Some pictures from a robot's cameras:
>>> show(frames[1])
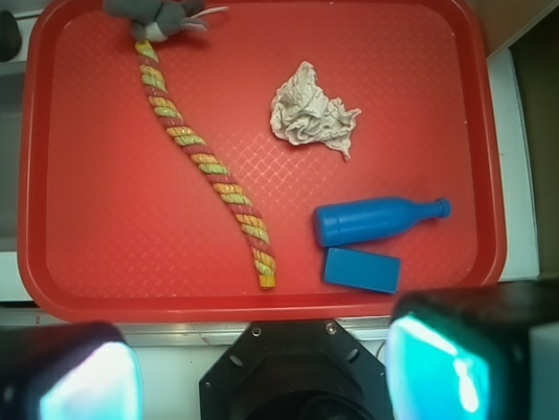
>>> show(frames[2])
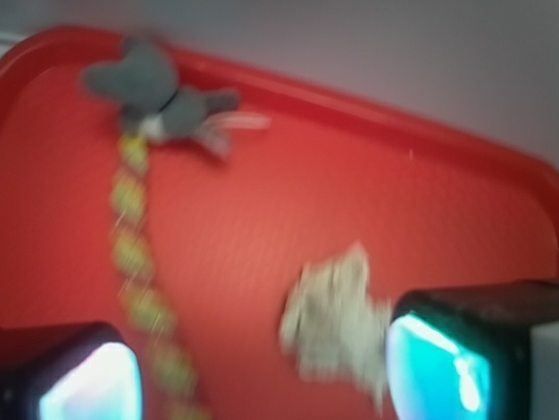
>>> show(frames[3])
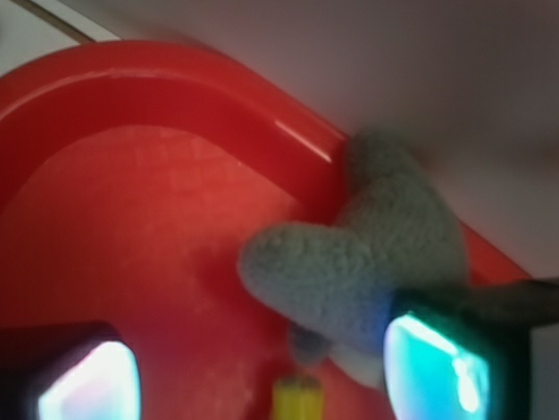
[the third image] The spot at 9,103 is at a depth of 8.4 cm.
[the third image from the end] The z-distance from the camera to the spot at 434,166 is 30.8 cm.
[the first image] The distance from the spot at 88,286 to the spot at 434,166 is 31.8 cm.
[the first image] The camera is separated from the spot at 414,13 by 32.2 cm.
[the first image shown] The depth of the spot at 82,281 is 28.1 cm.
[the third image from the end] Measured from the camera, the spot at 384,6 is 32.1 cm away.
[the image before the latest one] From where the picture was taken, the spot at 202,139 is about 21.1 cm away.
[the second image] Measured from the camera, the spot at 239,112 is 22.5 cm away.
